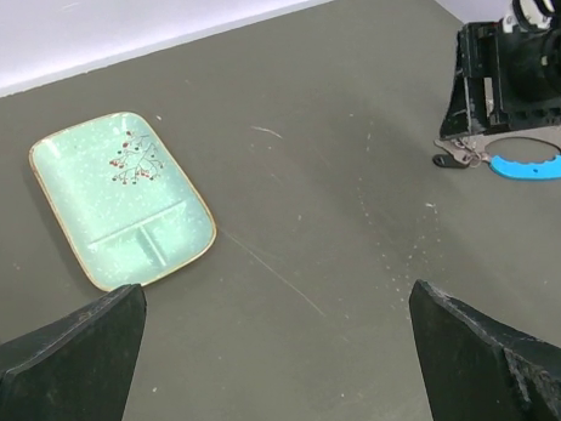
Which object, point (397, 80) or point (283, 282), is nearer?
point (283, 282)

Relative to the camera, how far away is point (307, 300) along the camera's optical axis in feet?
1.570

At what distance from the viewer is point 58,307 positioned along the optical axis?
0.440 meters

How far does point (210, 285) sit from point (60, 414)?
15.20 inches

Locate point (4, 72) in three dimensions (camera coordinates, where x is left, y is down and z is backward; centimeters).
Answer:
(34.8, -17.4, -59.6)

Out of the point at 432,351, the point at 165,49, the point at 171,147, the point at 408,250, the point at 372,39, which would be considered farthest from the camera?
the point at 372,39

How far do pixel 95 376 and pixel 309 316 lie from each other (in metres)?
0.374

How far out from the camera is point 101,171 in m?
0.525

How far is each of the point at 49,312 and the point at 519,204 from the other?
1.791 feet

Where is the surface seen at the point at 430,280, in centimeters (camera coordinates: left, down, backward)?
(-16.1, 7.6, -51.0)

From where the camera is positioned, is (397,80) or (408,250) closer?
(408,250)

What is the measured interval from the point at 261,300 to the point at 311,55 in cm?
40.2

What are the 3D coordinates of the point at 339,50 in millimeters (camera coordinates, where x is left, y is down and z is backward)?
(-88, -240, -726)

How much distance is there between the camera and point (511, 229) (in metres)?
0.566

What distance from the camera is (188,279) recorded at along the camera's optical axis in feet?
1.556

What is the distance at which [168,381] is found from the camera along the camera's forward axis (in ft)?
1.358

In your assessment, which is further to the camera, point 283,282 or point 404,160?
point 404,160

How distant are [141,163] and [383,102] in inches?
13.43

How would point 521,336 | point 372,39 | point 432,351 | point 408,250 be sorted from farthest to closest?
point 372,39 → point 408,250 → point 432,351 → point 521,336

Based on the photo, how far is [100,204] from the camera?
49.9 cm

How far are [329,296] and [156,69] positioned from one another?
39.2cm

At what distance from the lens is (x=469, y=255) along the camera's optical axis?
536mm

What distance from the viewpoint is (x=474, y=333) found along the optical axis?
0.101 meters
